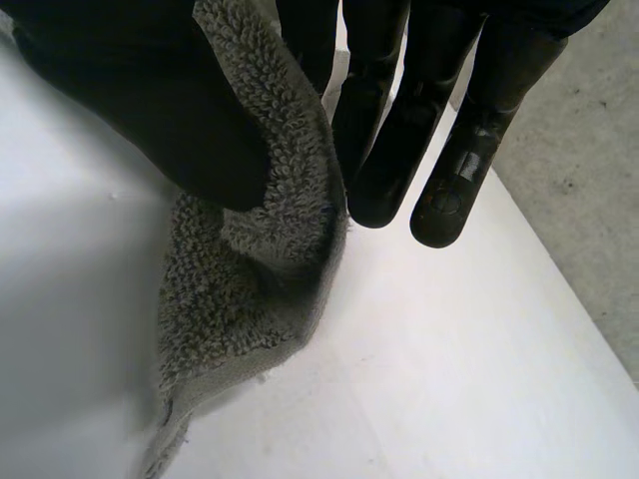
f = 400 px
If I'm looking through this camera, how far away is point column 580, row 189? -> 57.5 centimeters
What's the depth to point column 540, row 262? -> 56.2 centimeters
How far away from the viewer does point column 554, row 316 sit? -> 49.3 centimeters
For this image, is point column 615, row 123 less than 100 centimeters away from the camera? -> yes
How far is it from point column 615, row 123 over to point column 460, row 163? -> 57.3 centimeters
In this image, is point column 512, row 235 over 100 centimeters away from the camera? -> no
